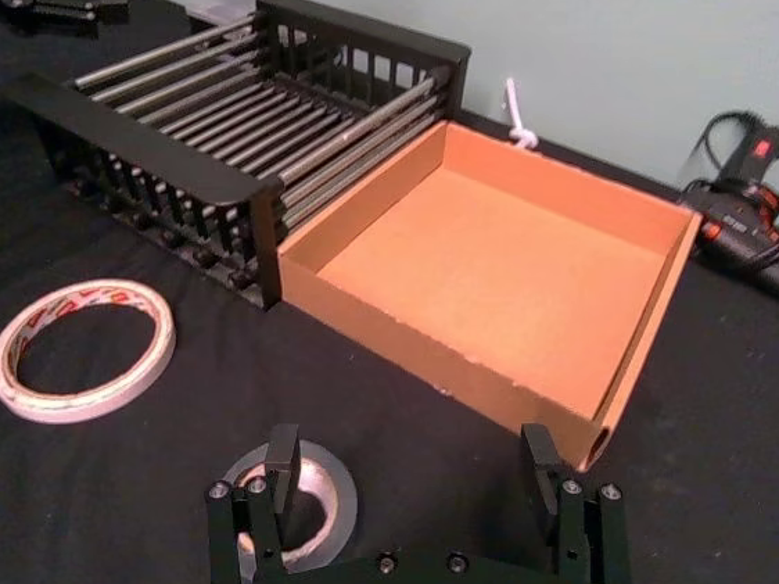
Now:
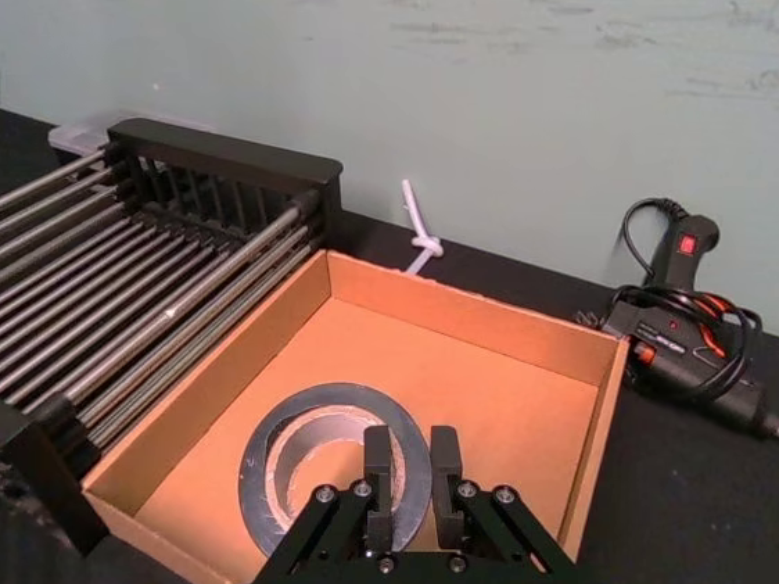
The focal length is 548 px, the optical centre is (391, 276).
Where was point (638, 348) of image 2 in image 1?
[705, 226]
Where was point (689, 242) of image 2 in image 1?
[764, 146]
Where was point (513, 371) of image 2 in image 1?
[595, 237]
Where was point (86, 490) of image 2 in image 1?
[281, 254]
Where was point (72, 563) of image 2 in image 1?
[257, 314]
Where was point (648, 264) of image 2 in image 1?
[721, 165]
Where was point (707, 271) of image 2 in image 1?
[770, 180]
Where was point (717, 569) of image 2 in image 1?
[748, 379]
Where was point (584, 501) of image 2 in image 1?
[661, 306]
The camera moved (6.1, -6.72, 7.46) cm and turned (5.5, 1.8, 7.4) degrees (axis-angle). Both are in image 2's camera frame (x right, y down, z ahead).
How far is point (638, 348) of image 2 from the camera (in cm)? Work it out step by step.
In image 1: (705, 226)
Lens distortion: small
Corrected for the turn = (705, 226) rotated by (-5.5, -1.8, -7.4) degrees = (675, 241)
Shift in y = 241 - 348 = -107 px
Pixels from centre = 241 - 276 = -35 px
Depth = (focal length * move down - pixels from centre * move ahead) / shift = (548 * (-6.72) - (-35) * 7.46) / (-107) = (-3682.56 - (-261.1)) / (-107) = -3421.46 / (-107) = 32.0 cm
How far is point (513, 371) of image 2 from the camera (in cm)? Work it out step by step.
In image 1: (595, 237)
Lens distortion: small
Corrected for the turn = (595, 237) rotated by (-5.5, -1.8, -7.4) degrees = (572, 265)
Shift in y = 265 - 371 = -106 px
Pixels from centre = 265 - 276 = -11 px
Depth = (focal length * move down - pixels from centre * move ahead) / shift = (548 * (-6.72) - (-11) * 7.46) / (-106) = (-3682.56 - (-82.06)) / (-106) = -3600.5 / (-106) = 34.0 cm
